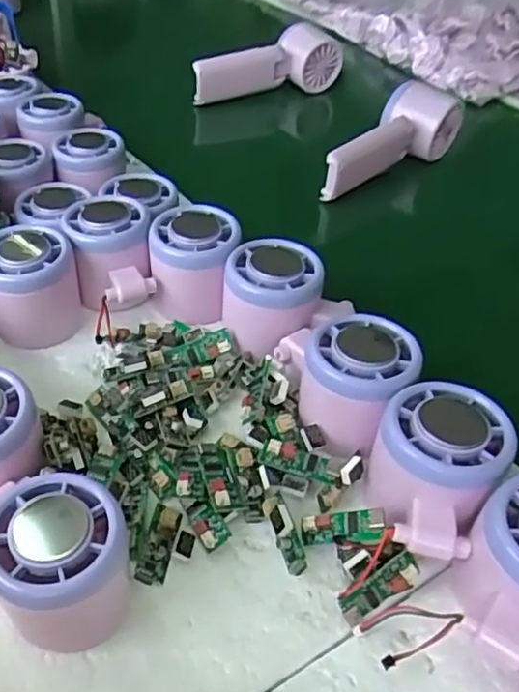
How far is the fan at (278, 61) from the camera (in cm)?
67.5
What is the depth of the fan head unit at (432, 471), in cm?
28.7
